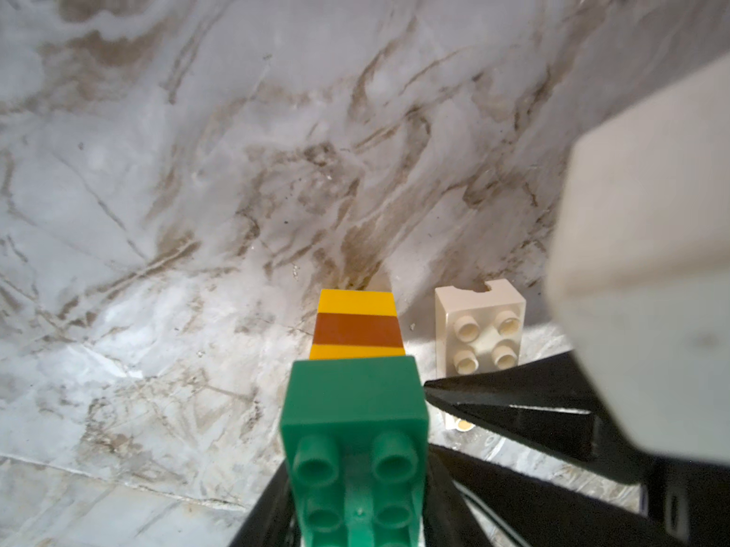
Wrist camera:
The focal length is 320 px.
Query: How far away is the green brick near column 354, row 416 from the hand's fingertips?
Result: Approximately 3.8 cm.
